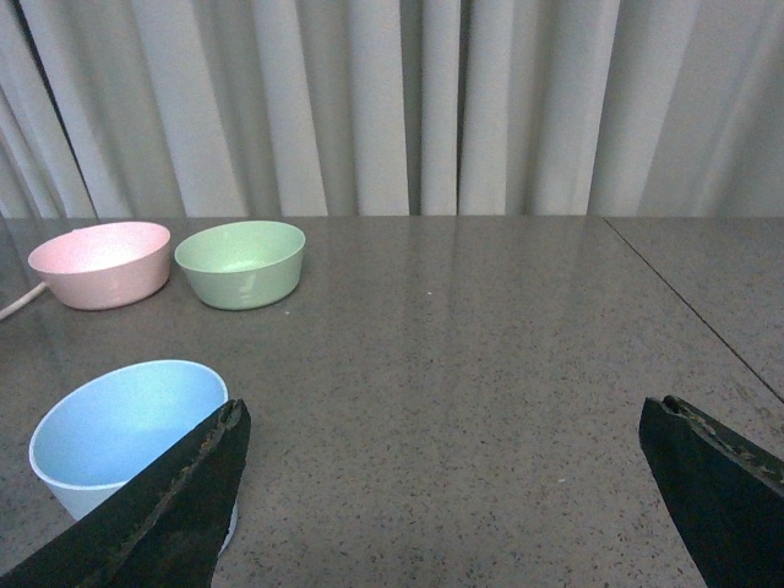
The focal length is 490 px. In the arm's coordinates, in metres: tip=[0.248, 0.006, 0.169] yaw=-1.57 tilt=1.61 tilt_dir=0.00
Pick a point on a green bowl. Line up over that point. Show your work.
Green bowl: at (246, 275)
Where the gripper would land: below the image
Gap right in the image: about -0.135 m
Gap up in the image: about 0.295 m
Image right, in the arm's axes = (cos(yaw), sin(yaw)) = (cos(-1.57), sin(-1.57)) = (0.001, -1.000)
Image up, in the arm's axes = (-sin(yaw), cos(yaw)) = (1.000, 0.001)
Move = gap right * image right + gap up * image up = -0.135 * (0.001, -1.000) + 0.295 * (1.000, 0.001) = (0.295, 0.135) m
Goal = tip + move = (0.248, 0.006) + (0.295, 0.135) = (0.543, 0.141) m
Distance to move = sqrt(0.295^2 + 0.135^2) = 0.324 m
Already lined up (within 0.02 m)? 0.324 >= 0.02, so no
